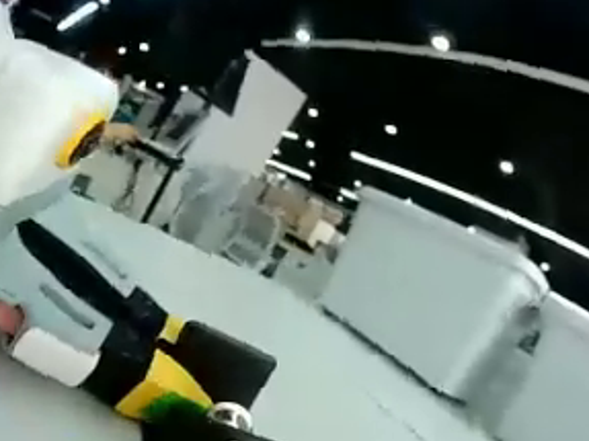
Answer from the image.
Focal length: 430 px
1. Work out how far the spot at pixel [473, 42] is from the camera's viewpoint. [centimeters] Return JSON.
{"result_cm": 308.7}
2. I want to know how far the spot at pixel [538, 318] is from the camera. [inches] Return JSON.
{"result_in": 25.9}
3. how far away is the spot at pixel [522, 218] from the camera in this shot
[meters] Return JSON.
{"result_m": 4.834}
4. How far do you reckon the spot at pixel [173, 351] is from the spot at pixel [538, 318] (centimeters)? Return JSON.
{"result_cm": 68.4}
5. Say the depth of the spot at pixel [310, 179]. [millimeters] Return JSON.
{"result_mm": 5369}
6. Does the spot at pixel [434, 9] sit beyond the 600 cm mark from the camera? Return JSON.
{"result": false}
